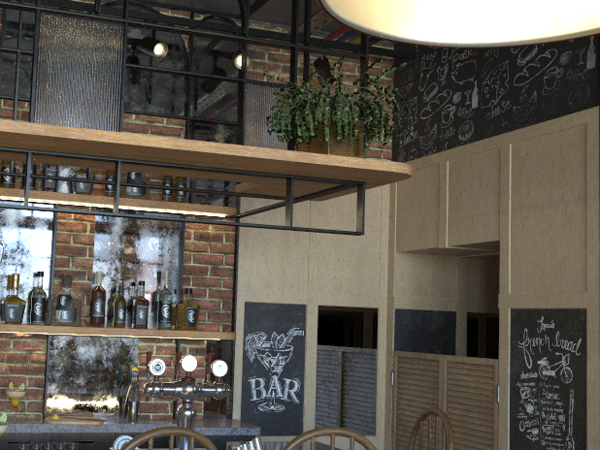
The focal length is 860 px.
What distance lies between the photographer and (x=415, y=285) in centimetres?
536

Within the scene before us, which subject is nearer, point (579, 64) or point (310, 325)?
point (579, 64)

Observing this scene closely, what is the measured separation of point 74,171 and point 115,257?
0.53m

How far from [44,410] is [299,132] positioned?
2155 mm

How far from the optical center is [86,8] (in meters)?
4.45

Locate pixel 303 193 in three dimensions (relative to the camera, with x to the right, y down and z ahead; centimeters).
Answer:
(1, -15, 402)

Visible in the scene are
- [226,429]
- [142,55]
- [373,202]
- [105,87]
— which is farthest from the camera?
[373,202]

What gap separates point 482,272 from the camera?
5.58 metres

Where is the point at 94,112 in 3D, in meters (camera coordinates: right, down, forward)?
(-0.79, -0.43, 3.22)

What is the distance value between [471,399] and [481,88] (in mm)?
1630

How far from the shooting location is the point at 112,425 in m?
4.31

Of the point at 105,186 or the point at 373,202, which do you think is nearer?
the point at 105,186

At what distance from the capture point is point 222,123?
196 inches

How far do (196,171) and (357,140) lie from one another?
654 mm

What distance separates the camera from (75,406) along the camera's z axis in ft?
14.7

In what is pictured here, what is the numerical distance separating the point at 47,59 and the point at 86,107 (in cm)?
23

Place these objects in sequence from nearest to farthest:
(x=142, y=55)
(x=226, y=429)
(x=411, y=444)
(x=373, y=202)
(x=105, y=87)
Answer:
(x=105, y=87), (x=411, y=444), (x=226, y=429), (x=142, y=55), (x=373, y=202)

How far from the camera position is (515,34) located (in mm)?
1014

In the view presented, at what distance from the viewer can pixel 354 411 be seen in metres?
5.19

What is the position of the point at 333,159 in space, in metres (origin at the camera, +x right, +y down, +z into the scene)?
(0.12, -0.25, 3.31)

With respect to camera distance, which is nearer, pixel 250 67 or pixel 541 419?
pixel 541 419

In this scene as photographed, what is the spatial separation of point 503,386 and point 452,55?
185 centimetres

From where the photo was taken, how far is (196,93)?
4.93m
